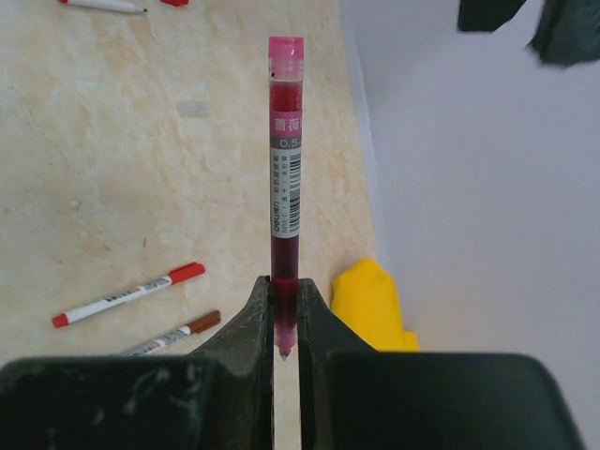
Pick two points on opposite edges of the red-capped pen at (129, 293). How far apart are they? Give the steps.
Physical size ≈ 13.9 cm
Endpoints: (53, 323), (202, 266)
Size in pixels = √((202 - 53)² + (323 - 266)²) = 160 px
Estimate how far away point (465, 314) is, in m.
0.655
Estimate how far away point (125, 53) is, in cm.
35.8
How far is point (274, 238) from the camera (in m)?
0.123
